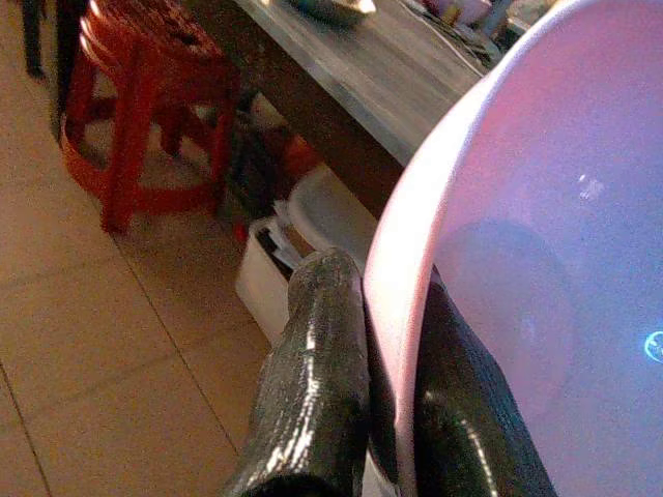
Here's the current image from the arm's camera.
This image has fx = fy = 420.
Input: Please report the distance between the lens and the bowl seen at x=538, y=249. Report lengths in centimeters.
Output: 12.9 centimeters
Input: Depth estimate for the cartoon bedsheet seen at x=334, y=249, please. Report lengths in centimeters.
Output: no cartoon bedsheet in this image
